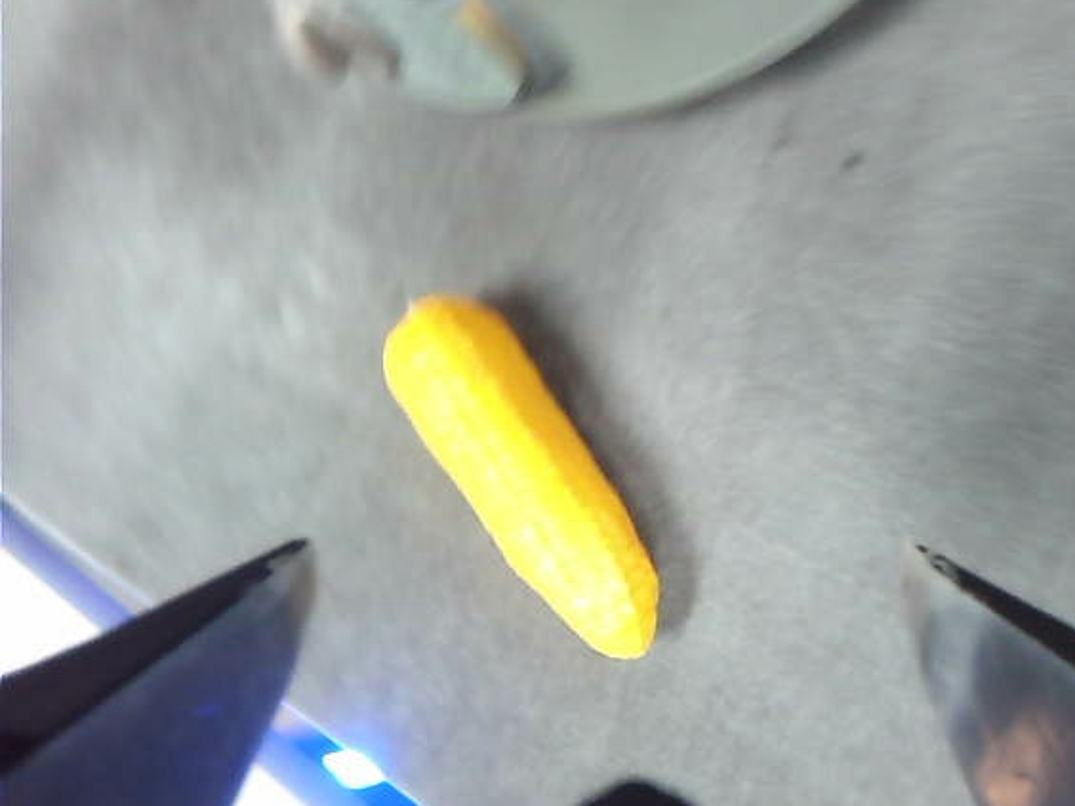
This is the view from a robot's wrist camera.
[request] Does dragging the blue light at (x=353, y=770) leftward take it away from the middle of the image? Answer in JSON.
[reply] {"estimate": "yes"}
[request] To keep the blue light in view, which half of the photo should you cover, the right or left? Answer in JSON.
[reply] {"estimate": "right"}
